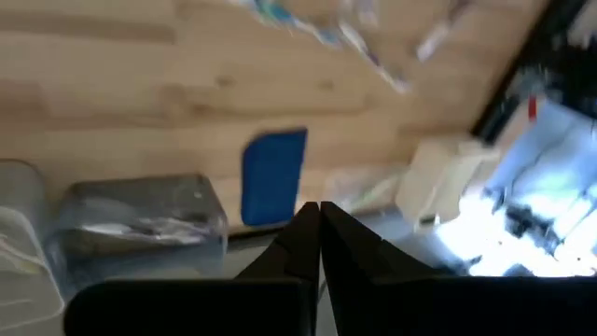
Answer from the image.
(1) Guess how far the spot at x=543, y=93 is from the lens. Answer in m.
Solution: ~0.543 m
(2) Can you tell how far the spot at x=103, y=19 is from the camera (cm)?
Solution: ~28.3 cm
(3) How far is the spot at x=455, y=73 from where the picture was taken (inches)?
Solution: ~20.2 in
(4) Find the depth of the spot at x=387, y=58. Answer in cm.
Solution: ~43.7 cm
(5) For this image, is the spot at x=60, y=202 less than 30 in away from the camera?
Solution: Yes
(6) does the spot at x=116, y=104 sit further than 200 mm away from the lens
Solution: Yes
